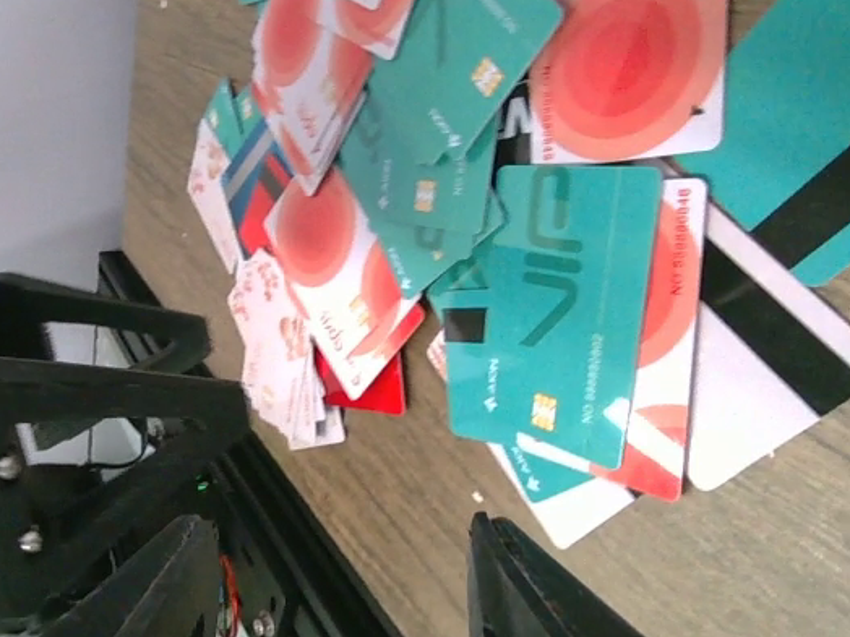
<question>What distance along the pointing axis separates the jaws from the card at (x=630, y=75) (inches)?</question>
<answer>4.2 in ahead.</answer>
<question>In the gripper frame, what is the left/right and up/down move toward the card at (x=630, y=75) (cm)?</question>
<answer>Shift 7.6 cm right and 6.1 cm up.</answer>
